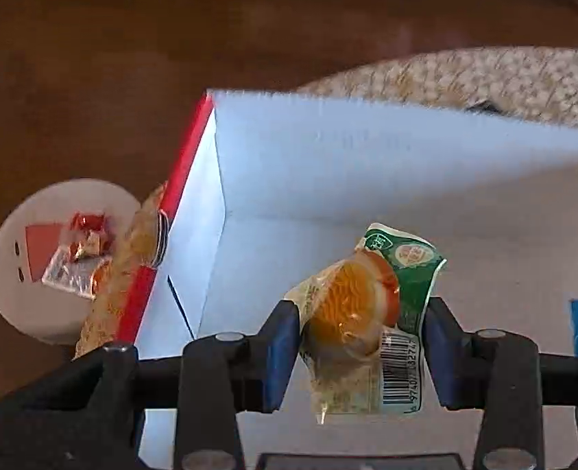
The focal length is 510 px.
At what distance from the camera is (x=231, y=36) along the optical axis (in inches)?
53.00

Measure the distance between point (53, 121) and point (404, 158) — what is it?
1.131 metres

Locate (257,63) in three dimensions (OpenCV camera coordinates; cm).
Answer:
(-8.8, -43.8, 127.2)

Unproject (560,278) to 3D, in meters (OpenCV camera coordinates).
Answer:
(0.185, 0.033, 0.318)

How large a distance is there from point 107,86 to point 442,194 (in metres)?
1.149

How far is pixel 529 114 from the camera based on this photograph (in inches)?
16.51

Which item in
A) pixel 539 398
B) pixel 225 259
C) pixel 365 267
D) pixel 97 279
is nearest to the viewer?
pixel 539 398

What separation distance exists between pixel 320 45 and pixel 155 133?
19.93 inches

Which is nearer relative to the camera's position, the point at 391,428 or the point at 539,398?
the point at 539,398

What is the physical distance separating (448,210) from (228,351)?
25.1cm

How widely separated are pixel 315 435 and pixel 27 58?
1472mm

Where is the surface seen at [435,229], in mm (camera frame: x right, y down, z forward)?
(98, -3, 337)

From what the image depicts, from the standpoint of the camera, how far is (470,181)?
0.297 meters

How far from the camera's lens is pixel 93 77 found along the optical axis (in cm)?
126.8

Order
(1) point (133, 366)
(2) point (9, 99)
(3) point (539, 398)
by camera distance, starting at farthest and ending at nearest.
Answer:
(2) point (9, 99), (1) point (133, 366), (3) point (539, 398)

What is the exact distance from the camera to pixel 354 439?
266mm

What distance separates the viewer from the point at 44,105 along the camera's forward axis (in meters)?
1.213

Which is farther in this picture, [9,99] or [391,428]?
[9,99]

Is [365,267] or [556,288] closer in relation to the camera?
[365,267]

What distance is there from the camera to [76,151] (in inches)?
43.88

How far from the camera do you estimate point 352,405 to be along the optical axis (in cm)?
12.8

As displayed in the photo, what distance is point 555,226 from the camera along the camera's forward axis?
0.316m

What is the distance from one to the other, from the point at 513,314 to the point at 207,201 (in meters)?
0.204
